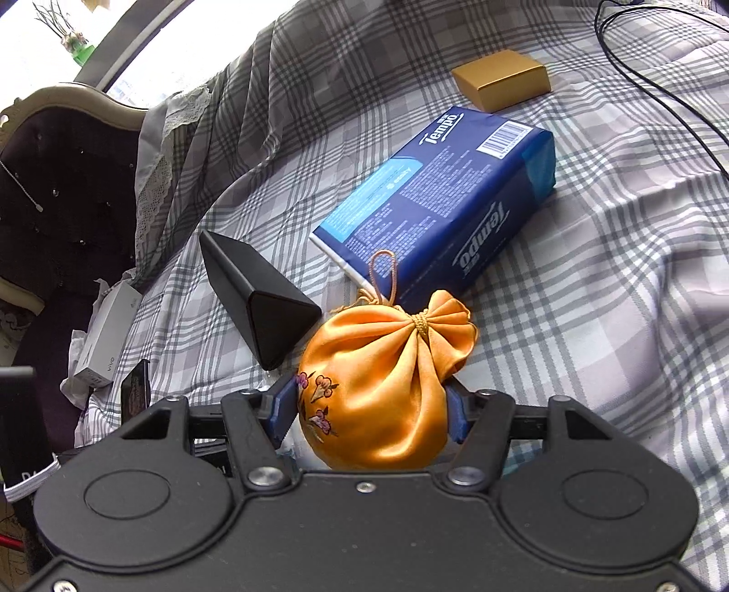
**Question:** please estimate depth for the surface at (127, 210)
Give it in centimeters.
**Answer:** 54.1 centimeters

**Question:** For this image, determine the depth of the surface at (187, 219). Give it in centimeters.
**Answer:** 55.3 centimeters

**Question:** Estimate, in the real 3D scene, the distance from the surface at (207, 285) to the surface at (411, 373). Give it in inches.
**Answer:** 14.6 inches

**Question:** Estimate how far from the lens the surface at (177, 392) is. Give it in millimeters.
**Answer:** 333 millimeters

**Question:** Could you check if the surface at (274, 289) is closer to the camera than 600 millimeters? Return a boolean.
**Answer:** true

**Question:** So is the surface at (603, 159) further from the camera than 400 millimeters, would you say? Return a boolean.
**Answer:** false

